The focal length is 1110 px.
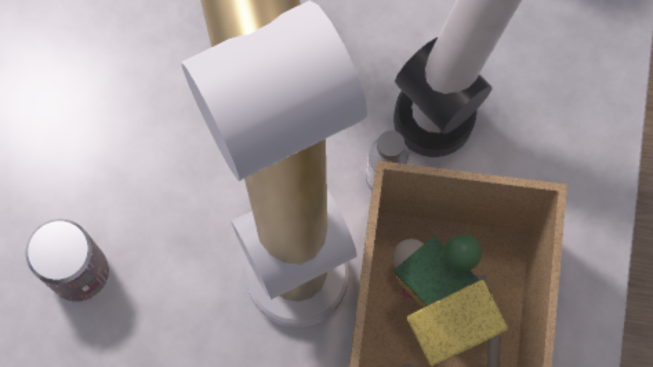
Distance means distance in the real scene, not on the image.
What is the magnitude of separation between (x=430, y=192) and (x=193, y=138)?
314 mm

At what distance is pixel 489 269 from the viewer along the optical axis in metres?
1.314

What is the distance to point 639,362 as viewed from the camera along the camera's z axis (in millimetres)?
2038

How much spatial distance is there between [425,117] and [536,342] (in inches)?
11.58

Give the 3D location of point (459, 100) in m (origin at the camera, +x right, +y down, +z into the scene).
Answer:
(0.144, -0.091, 1.222)

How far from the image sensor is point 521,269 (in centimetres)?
131.4

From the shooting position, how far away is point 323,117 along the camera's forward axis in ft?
2.452

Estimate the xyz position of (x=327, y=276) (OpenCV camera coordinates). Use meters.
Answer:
(0.002, 0.108, 1.278)

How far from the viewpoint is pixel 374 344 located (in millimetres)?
1287

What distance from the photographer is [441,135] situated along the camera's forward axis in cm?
132.9

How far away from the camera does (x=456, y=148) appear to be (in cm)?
134.3

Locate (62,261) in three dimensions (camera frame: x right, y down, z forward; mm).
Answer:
(-290, 86, 1205)

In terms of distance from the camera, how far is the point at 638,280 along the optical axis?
2.083 meters

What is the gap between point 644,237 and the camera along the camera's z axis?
210.7 centimetres
